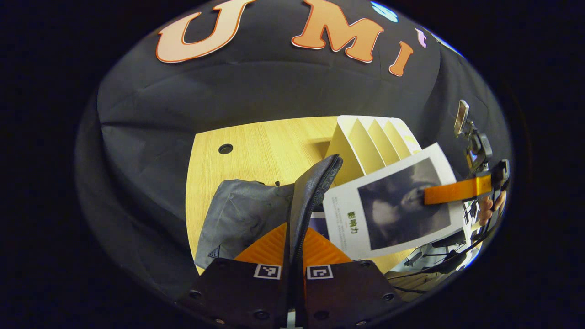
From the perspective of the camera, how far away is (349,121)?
414 mm

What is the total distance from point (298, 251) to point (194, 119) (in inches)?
24.41

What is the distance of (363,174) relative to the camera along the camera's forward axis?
318 mm

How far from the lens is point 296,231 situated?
10.7 cm

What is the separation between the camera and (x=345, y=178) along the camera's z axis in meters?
0.41

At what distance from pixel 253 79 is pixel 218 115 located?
219mm

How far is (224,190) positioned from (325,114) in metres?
0.61

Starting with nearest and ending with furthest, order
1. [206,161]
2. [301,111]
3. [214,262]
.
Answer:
1. [214,262]
2. [206,161]
3. [301,111]

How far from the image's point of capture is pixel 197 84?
0.34 metres

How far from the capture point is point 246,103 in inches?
19.76

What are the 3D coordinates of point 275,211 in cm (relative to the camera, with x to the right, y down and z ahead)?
(-4.0, 12.5, 35.2)

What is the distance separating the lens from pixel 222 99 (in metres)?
0.44

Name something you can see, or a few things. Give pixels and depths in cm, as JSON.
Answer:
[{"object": "cream bookshelf", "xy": [372, 143], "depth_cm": 37.0}, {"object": "grey schoolbag", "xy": [242, 214], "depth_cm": 32.9}, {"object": "table", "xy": [256, 146], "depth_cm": 53.5}]

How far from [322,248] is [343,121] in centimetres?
40.7

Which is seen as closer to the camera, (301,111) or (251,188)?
(251,188)

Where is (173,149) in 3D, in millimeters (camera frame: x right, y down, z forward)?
(-560, -97, 524)

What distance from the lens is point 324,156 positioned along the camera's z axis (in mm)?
538

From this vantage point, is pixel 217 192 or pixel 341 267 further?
pixel 217 192
